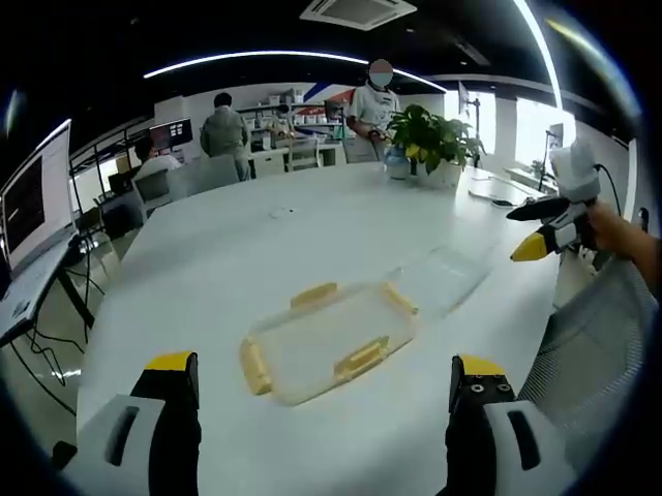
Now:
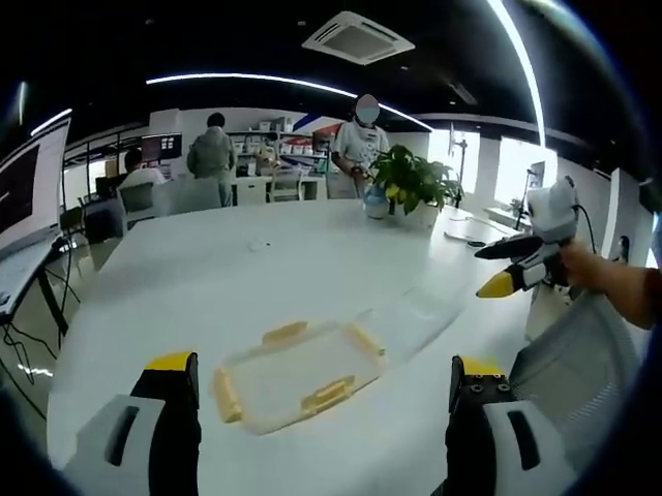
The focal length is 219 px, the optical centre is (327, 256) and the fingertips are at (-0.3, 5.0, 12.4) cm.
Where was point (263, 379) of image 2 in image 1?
[293, 345]
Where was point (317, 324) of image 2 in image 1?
[345, 286]
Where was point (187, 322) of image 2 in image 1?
[212, 296]
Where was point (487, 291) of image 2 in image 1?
[521, 254]
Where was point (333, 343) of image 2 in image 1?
[364, 303]
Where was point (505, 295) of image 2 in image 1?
[538, 257]
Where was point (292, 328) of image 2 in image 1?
[320, 290]
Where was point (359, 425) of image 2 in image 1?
[395, 389]
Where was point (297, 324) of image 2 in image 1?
[326, 286]
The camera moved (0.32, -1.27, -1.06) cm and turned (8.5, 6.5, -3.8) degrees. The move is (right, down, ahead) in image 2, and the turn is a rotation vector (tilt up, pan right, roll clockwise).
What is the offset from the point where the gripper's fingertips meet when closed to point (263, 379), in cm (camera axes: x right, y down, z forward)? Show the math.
Same point in image 1: (293, 345)
Lens distortion: too large to triangulate
Depth by eye ≈ 20.7 cm
Right of the camera ≈ -7.0 cm
Down from the camera ≈ 13.6 cm
Offset = (right, down, depth) - fingertips = (-7.0, 13.6, 20.7) - (-0.3, 5.0, 12.4) = (-6.7, 8.6, 8.3) cm
Between the fingers? no
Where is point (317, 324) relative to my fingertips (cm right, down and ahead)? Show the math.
Same point in image 1: (345, 286)
Lens distortion: small
Corrected for the turn = (345, 286) rotated by (-8.5, -6.5, 3.8) degrees = (317, 320)
Disparity in y = 320 - 324 = -4 px, too small to triangulate
Depth by eye ≈ 30.4 cm
Right of the camera ≈ -1.5 cm
Down from the camera ≈ 9.9 cm
Offset = (right, down, depth) - fingertips = (-1.5, 9.9, 30.4) - (-0.3, 5.0, 12.4) = (-1.2, 4.9, 18.0) cm
Between the fingers? no
